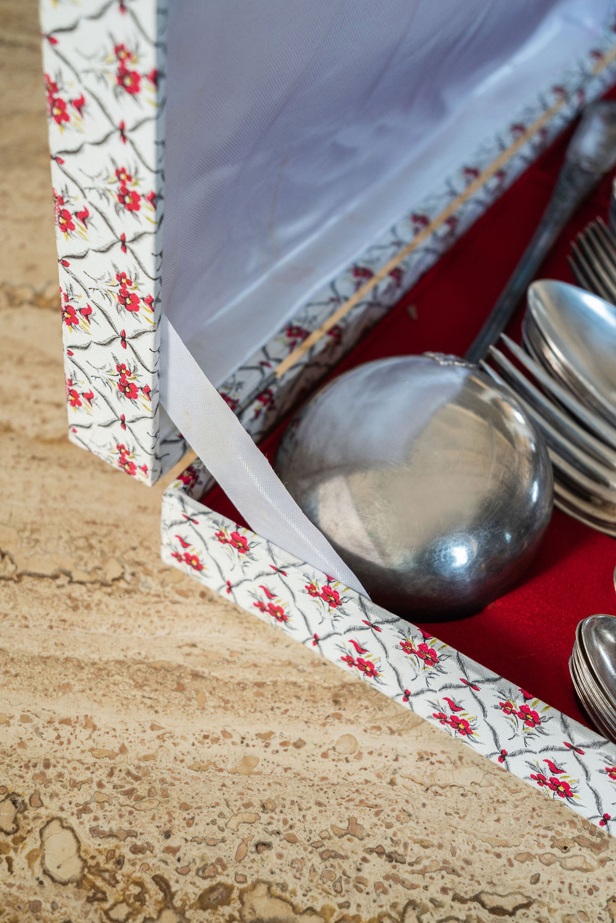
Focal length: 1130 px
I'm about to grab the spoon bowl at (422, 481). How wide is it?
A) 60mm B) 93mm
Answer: B) 93mm
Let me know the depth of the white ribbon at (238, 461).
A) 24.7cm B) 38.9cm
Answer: B) 38.9cm
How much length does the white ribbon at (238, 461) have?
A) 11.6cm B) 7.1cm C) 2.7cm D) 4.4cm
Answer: A) 11.6cm
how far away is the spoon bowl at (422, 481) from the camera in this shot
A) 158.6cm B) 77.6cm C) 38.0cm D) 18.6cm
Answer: C) 38.0cm
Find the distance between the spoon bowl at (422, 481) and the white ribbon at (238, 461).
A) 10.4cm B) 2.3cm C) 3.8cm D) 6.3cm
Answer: D) 6.3cm
